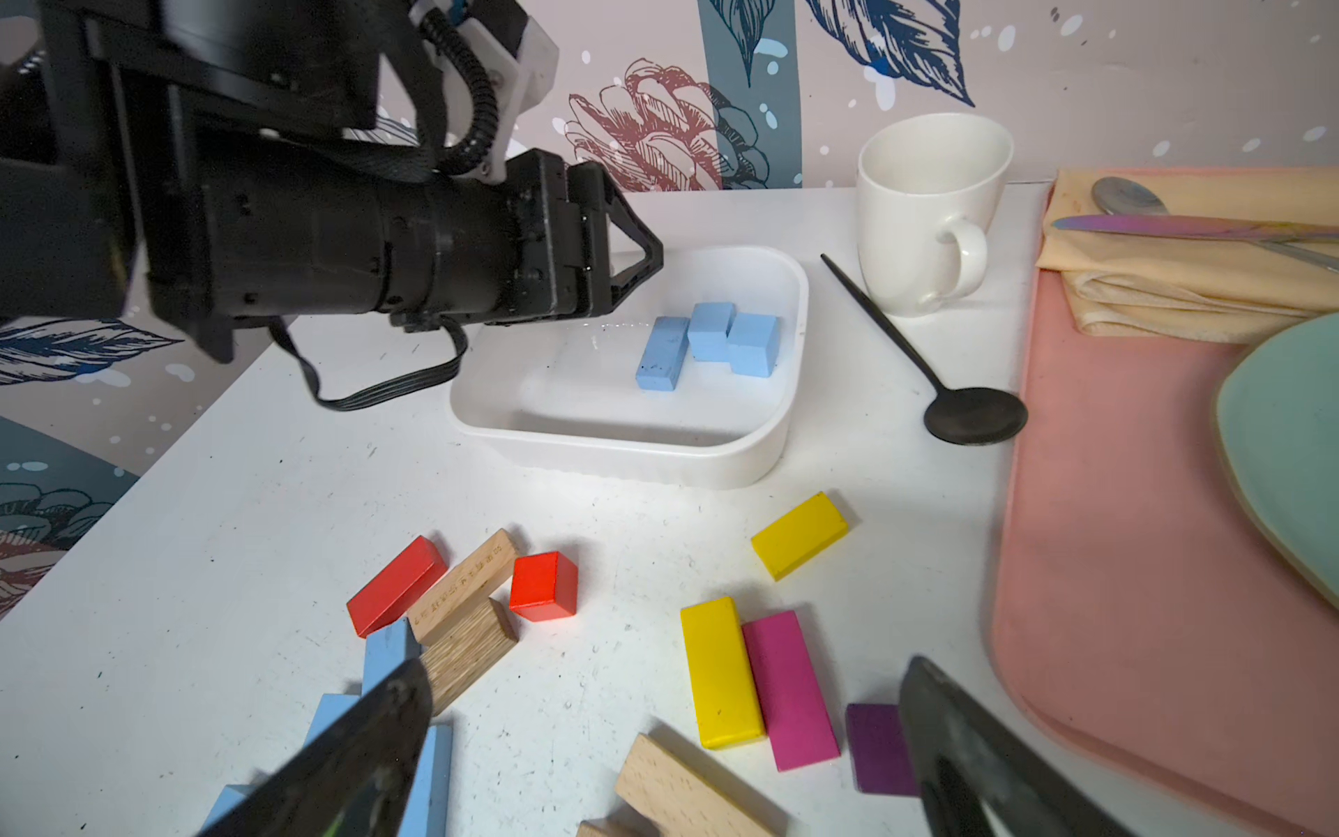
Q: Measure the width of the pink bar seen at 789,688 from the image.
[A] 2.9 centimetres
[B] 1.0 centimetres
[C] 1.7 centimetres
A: A
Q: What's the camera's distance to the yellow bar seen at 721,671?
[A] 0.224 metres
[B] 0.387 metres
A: A
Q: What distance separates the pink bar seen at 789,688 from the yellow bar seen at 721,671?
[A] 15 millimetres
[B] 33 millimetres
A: B
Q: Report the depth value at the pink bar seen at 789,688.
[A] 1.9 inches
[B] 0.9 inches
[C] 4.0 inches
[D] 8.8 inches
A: D
